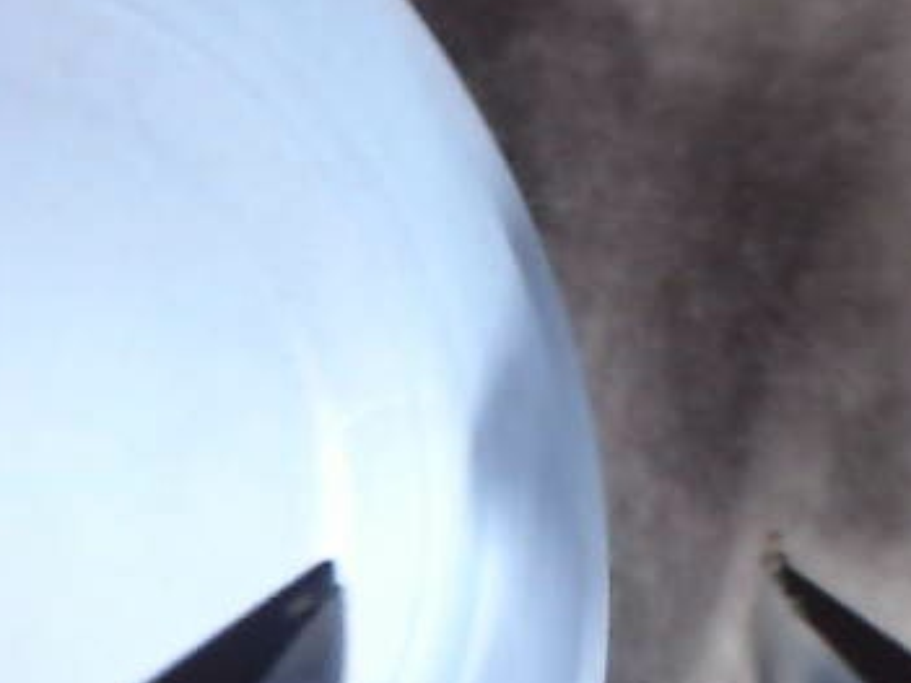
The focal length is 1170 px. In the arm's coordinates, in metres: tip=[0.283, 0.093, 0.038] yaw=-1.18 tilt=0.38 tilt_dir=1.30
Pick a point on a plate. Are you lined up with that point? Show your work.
Plate: pixel (11, 263)
Spot straight below the gripper: (590, 607)
Gap right in the picture: about -0.089 m
Gap up in the picture: about 0.036 m
Picture right, in the arm's axes = (cos(yaw), sin(yaw)) = (cos(-1.18), sin(-1.18)) = (0.381, -0.925)
Picture up, in the arm's axes = (-sin(yaw), cos(yaw)) = (0.925, 0.381)
Move = gap right * picture right + gap up * picture up = -0.089 * (0.381, -0.925) + 0.036 * (0.925, 0.381) = (-0.001, 0.096) m
Target = tip + move = (0.283, 0.093) + (-0.001, 0.096) = (0.282, 0.189) m
Distance to move = sqrt((-0.001)^2 + 0.096^2) = 0.096 m
Lined up (within 0.02 m)? 0.096 >= 0.02, so no
